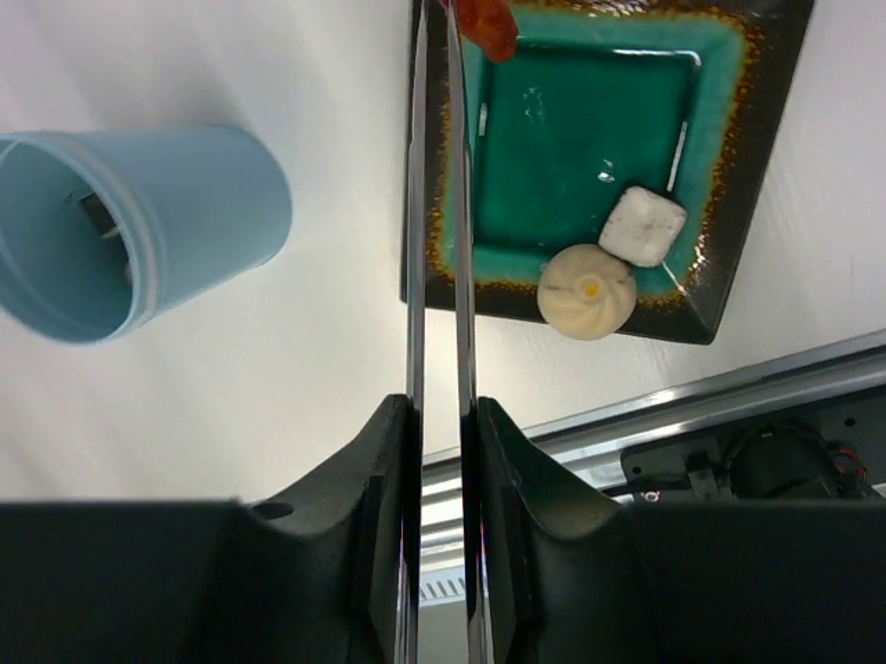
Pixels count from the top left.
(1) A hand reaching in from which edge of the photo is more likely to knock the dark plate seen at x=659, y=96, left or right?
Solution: right
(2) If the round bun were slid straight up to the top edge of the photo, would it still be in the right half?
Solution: yes
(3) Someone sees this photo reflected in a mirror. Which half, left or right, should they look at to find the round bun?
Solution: left
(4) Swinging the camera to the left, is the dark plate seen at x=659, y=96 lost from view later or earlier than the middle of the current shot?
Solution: earlier
